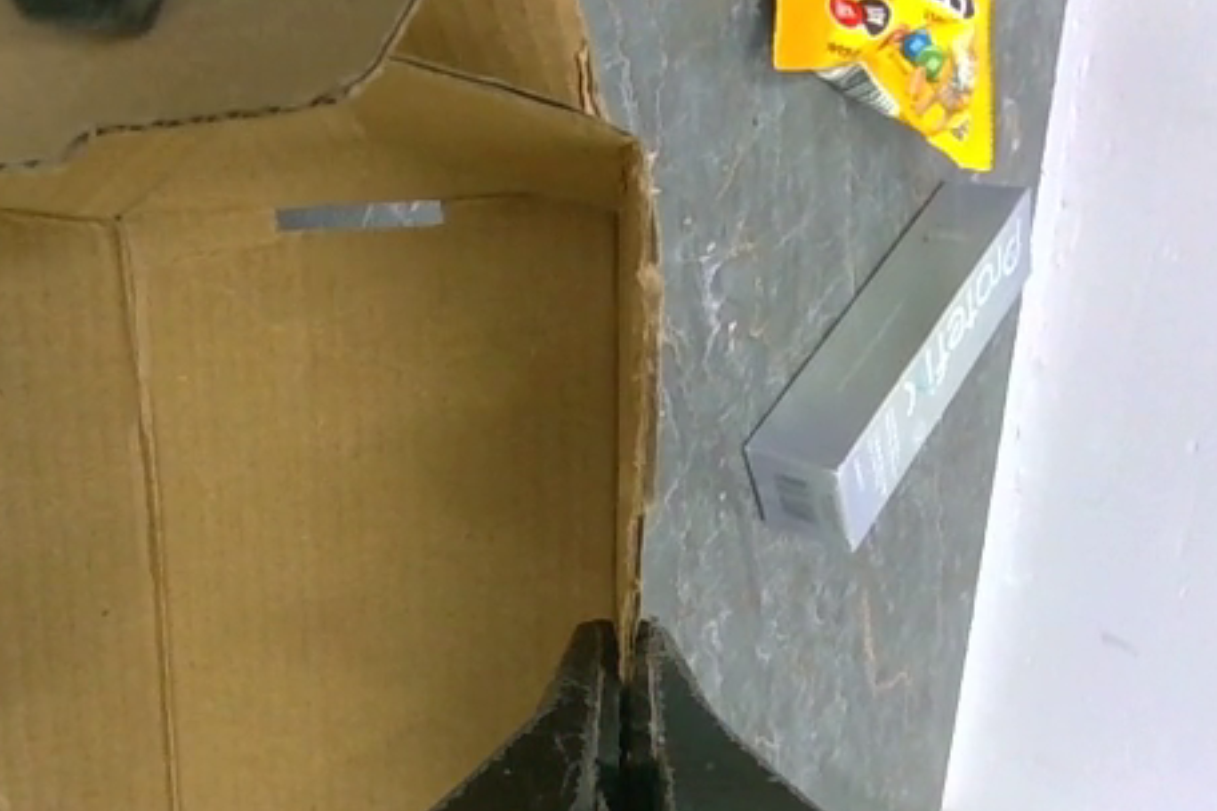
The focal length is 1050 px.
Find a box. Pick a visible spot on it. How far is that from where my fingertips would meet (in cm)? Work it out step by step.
Where the fingertips would meet: pixel (622, 649), depth: about 14.9 cm
Box: pixel (852, 420), depth: about 36.2 cm
Ahead = object depth - fingertip depth = 36.2 - 14.9 = 21.3 cm
Right of the fingertips: about 7.7 cm
Down from the fingertips: about -5.3 cm
Straight-line distance = sqrt(ahead^2 + right^2 + down^2) = sqrt(21.3^2 + 7.7^2 + (-5.3)^2) = 23.3 cm
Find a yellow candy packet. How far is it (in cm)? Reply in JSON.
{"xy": [876, 14], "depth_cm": 30.1}
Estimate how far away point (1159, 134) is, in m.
0.518
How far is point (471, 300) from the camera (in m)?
0.173
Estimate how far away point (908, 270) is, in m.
0.409
